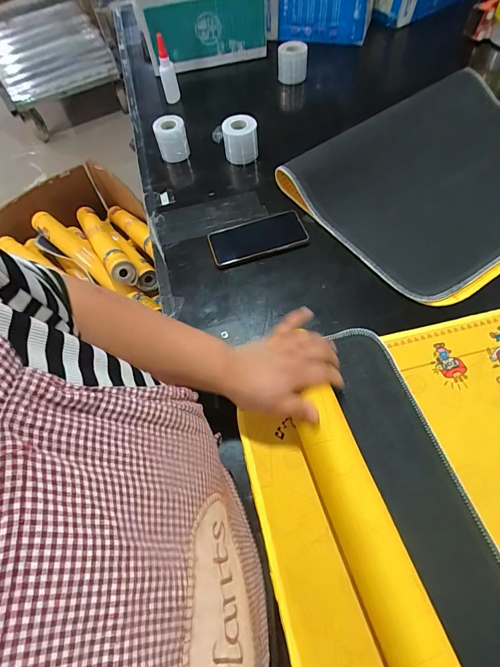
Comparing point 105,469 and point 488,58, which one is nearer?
point 105,469

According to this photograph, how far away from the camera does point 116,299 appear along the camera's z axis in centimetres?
39.5

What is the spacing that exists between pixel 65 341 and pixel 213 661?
197mm

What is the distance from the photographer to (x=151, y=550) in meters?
0.189

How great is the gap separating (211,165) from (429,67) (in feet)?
2.259

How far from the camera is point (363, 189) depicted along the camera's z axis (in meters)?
0.685

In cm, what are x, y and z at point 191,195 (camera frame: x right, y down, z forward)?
(-11.7, -27.8, 74.2)

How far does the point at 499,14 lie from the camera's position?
843 millimetres

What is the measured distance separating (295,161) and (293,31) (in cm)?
54.6

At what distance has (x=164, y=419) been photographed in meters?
0.240

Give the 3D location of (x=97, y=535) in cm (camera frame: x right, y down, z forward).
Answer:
(-7.1, 9.3, 17.0)

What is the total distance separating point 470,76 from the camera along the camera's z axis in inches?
28.98

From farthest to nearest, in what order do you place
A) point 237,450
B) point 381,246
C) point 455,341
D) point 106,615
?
point 381,246 > point 455,341 > point 237,450 > point 106,615

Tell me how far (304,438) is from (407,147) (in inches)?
24.53

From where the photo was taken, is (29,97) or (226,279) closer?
(226,279)

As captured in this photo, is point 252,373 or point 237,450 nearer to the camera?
point 252,373

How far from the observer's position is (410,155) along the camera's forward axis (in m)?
0.726

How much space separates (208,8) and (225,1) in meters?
0.040

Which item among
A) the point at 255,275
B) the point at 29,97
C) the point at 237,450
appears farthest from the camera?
the point at 29,97

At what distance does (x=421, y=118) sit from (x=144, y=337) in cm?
70.6

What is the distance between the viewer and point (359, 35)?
895 millimetres

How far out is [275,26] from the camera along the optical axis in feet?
2.974

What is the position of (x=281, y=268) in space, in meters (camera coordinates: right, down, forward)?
(0.053, -0.108, 0.615)
